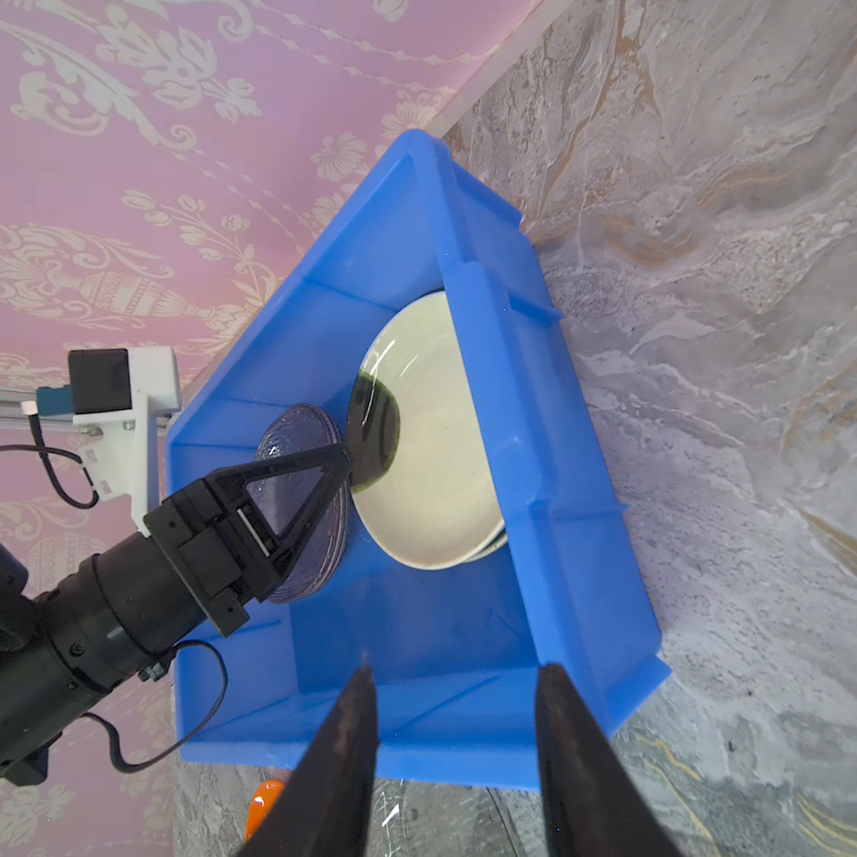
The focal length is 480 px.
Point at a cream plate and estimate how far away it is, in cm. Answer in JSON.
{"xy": [428, 510], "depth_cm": 29.5}
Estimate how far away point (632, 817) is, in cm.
6.0
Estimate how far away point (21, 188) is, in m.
0.373
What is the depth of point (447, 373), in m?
0.297
